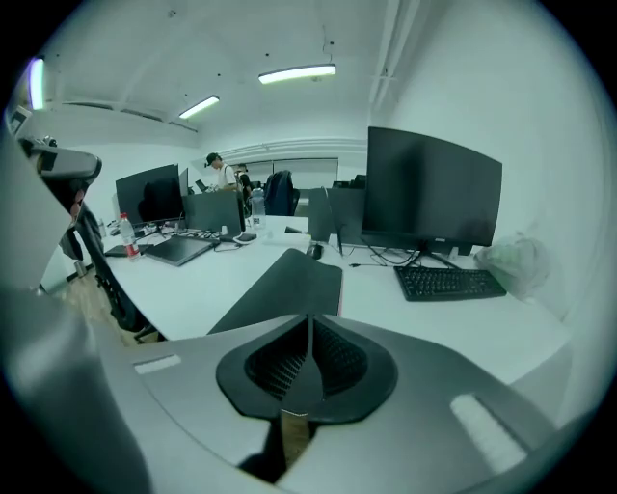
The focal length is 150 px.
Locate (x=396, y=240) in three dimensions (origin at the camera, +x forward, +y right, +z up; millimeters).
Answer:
(576, 377, 9)

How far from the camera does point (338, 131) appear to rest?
260.0 centimetres

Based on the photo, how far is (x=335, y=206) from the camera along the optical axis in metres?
0.579

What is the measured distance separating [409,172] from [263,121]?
3933 millimetres

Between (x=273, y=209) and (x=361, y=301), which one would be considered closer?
(x=361, y=301)

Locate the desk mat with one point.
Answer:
(284, 286)

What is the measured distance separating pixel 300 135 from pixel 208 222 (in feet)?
10.062

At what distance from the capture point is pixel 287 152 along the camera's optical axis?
3.293m

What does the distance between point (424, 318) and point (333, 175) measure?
3680 millimetres

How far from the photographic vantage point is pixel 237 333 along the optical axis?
67mm

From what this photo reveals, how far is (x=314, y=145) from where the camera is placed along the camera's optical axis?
2801 mm

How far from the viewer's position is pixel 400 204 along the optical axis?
42.0 centimetres

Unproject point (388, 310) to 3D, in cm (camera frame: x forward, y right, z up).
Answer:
(29.4, 18.1, -15.7)

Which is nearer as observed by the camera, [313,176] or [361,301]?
[361,301]

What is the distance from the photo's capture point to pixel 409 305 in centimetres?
30.0

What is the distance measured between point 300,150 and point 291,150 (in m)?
0.227

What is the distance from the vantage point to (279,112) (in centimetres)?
266.3

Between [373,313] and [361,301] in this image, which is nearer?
[373,313]
